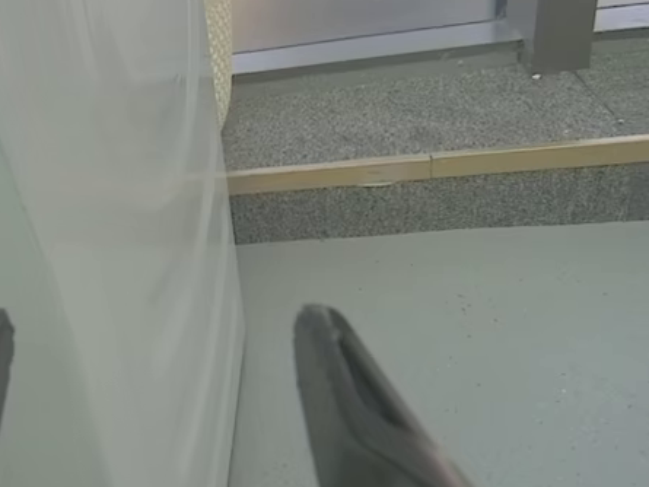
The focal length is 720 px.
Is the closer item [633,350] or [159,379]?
[159,379]

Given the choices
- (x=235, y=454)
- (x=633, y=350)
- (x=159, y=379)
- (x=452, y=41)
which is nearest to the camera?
(x=159, y=379)

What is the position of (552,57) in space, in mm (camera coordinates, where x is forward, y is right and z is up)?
(1192, 336, 284)

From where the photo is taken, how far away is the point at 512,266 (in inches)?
39.62

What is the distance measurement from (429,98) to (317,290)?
38.6 centimetres

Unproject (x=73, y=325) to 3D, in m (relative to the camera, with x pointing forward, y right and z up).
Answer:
(0.289, -0.104, -0.035)

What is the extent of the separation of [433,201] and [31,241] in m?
0.839

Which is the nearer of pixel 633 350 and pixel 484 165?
pixel 633 350

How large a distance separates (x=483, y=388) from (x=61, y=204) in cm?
63.0

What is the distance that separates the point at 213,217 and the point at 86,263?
346 mm

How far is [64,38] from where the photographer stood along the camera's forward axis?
0.285 metres

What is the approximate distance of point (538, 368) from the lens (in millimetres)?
848

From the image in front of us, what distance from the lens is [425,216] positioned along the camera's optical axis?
3.504 ft

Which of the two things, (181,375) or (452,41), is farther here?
(452,41)

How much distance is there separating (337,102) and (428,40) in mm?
189

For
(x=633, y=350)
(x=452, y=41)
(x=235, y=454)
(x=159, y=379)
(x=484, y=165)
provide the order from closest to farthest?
(x=159, y=379) < (x=235, y=454) < (x=633, y=350) < (x=484, y=165) < (x=452, y=41)

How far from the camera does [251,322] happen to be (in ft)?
2.993

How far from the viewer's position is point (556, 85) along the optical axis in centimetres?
117.5

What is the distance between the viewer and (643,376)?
837 mm

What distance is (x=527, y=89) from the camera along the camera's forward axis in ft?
3.831

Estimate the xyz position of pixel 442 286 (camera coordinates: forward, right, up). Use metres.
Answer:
(0.973, 0.143, -0.054)

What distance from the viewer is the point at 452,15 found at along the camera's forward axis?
1.235 m

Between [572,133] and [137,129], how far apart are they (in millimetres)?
779
